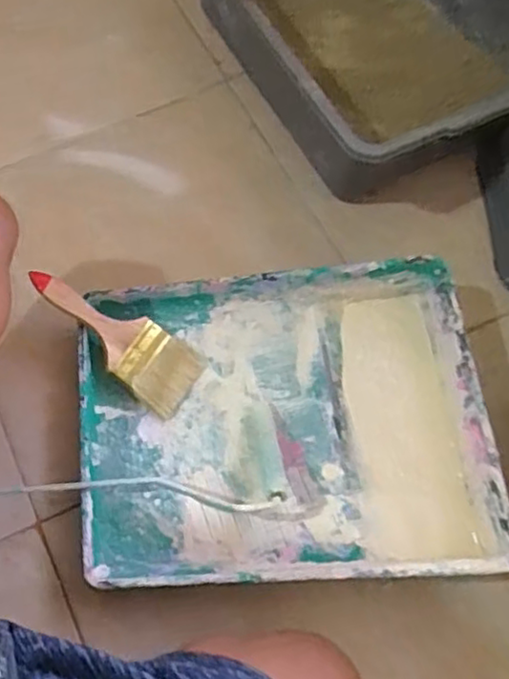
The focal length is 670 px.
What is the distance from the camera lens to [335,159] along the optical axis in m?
0.742

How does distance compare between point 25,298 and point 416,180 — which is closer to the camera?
point 25,298

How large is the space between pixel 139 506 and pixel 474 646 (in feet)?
1.010

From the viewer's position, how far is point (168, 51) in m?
0.797

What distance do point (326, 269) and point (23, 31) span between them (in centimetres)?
48.1

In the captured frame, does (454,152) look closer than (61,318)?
No

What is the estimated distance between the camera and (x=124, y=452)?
0.607 metres

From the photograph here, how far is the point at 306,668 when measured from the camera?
1.661ft

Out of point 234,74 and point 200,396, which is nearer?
point 200,396

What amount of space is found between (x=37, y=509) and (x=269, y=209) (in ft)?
1.271

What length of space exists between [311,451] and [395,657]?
190mm

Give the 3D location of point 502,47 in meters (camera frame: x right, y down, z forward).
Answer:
(0.256, -0.313, 0.769)

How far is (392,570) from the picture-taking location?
55.6 centimetres

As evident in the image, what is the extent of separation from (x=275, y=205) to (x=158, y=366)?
22.3cm

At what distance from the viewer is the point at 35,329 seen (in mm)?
658

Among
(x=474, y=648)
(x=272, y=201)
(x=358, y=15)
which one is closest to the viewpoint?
(x=474, y=648)

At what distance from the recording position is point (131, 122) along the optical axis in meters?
0.771

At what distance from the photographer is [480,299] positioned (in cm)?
72.0

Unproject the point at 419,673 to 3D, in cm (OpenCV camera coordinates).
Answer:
(13.5, 28.7, 61.8)

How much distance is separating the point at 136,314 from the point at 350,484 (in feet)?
0.830

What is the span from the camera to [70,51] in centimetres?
77.7

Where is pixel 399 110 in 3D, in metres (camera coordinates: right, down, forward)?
(0.156, -0.259, 0.789)

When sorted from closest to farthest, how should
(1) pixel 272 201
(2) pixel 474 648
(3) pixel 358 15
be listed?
(2) pixel 474 648, (1) pixel 272 201, (3) pixel 358 15
